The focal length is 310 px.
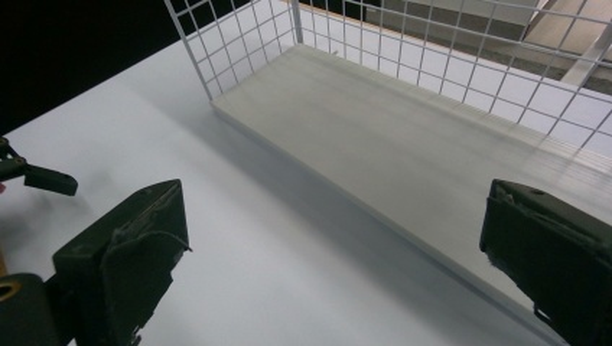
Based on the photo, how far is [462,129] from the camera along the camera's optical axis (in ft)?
0.938

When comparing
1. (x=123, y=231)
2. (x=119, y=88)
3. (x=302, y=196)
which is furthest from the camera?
(x=119, y=88)

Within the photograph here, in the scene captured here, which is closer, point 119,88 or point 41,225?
point 41,225

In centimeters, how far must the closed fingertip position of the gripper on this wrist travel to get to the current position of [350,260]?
14.4

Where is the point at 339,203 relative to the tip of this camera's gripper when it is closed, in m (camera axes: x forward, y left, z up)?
(0.160, -0.021, -0.021)

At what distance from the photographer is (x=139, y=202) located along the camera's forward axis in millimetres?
77

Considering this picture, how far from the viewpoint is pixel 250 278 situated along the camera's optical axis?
0.795ft

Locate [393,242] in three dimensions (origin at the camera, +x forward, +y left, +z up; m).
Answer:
(0.244, -0.068, -0.055)

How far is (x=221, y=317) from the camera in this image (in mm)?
227

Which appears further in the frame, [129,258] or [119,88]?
[119,88]

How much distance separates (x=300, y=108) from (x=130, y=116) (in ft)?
0.736

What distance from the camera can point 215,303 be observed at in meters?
0.235

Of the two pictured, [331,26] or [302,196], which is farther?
[331,26]

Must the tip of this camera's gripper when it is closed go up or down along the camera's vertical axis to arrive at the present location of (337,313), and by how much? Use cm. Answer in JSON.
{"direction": "down", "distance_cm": 9.2}

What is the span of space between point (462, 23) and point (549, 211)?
1.858 meters

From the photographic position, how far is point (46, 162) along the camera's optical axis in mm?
362

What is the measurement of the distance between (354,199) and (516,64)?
4.871 ft

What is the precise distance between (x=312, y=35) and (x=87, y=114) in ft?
1.064

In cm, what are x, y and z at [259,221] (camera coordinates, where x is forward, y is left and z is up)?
(27.3, 4.0, -4.2)

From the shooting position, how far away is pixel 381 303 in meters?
0.219

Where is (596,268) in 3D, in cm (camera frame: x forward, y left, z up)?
(6.0, -5.6, -1.9)

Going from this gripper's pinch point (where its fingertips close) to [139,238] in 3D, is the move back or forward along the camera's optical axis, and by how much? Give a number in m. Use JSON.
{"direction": "back", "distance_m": 0.043}

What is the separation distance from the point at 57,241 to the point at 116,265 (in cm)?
30.4

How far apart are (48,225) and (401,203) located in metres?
0.333

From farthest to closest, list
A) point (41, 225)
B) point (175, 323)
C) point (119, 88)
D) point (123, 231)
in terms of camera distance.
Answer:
point (119, 88) > point (41, 225) > point (175, 323) > point (123, 231)

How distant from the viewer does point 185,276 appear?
9.90 inches

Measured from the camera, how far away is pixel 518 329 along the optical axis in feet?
0.648
